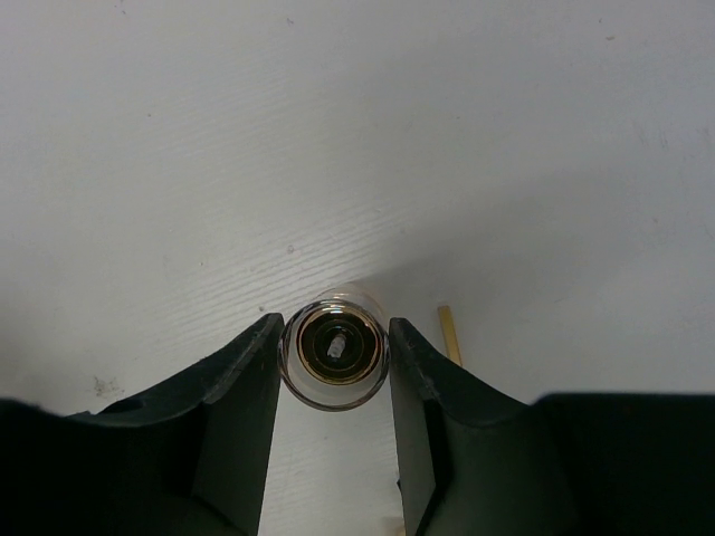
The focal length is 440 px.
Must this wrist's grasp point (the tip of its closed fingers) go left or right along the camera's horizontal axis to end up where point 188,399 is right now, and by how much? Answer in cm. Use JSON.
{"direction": "left", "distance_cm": 2.4}

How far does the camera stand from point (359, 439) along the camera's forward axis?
24.3 cm

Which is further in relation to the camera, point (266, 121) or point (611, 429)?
point (266, 121)

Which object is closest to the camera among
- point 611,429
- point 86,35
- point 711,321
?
point 611,429

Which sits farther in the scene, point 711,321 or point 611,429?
point 711,321

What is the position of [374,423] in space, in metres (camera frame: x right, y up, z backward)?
(0.012, -0.083, -0.242)

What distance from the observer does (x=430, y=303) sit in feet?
0.781

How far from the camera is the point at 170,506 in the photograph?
6.2 cm

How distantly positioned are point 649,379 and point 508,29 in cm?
20.1

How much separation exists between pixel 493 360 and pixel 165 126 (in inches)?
8.88

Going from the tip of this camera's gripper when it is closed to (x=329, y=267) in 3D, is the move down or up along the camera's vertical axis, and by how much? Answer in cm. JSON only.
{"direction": "up", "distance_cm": 2.1}

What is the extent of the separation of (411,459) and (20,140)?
29.2cm

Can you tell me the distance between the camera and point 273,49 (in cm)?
24.2

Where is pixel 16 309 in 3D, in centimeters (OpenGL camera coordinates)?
(-20.2, -2.1, -25.9)

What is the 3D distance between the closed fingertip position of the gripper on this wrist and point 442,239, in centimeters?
10.9

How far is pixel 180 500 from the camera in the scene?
64 millimetres

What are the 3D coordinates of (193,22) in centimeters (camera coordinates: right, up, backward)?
(-9.1, 14.3, -24.5)

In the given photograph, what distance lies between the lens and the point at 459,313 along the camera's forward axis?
9.32 inches

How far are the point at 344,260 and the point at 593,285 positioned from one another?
0.439ft

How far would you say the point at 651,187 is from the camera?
0.227 metres

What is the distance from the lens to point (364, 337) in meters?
0.149

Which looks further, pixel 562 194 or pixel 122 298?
pixel 122 298

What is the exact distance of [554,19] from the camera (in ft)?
0.752

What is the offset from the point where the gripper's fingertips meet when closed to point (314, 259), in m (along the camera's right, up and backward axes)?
(-0.016, 0.025, -0.093)

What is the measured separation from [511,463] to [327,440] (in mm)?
216

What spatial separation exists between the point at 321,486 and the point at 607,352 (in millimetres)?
173

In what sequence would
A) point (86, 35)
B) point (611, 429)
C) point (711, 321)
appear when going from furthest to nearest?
point (86, 35) > point (711, 321) > point (611, 429)
